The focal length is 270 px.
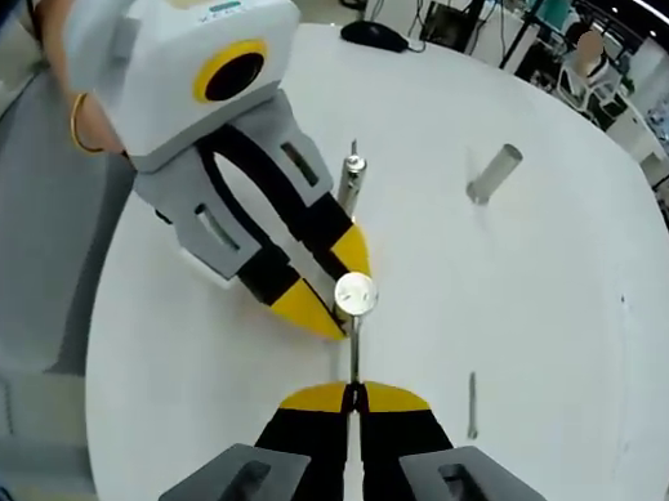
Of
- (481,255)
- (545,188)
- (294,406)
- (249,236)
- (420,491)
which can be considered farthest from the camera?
(545,188)

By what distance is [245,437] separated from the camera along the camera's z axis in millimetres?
137

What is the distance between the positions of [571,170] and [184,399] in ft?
1.74

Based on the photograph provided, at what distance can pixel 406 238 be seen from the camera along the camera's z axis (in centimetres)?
20.3

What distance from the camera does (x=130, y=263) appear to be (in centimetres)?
17.4

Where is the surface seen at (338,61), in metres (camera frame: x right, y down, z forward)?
(0.002, -0.260, 0.309)

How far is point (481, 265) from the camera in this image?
0.658 ft

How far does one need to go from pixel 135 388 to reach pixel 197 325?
0.07 metres

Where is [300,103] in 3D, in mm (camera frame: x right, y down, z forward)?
(-37, -156, 260)

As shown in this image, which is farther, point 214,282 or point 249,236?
point 214,282

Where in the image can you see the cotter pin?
(355, 354)

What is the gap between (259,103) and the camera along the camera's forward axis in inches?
4.44

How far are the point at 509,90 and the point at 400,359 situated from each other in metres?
0.49

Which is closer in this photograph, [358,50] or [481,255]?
[481,255]

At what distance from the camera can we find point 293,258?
189 millimetres

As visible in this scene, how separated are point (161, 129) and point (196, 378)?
15.0cm

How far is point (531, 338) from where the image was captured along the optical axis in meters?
0.18

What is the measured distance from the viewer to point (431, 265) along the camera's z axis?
0.20 meters
